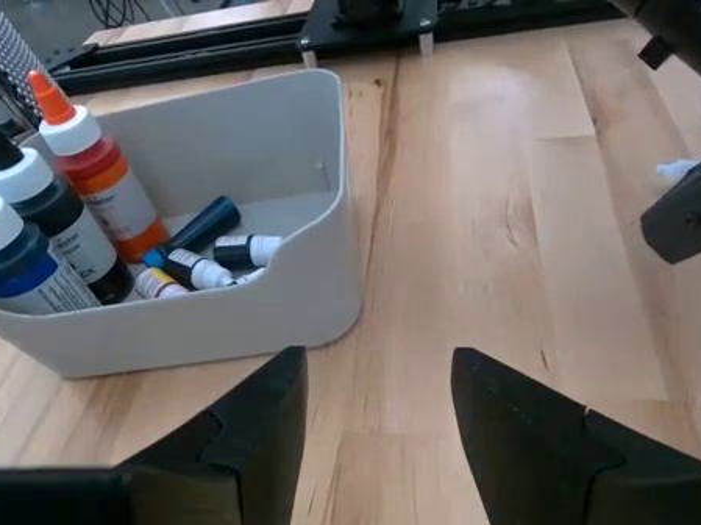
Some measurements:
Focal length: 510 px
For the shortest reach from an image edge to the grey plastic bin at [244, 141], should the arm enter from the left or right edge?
left

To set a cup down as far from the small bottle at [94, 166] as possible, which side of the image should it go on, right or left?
right

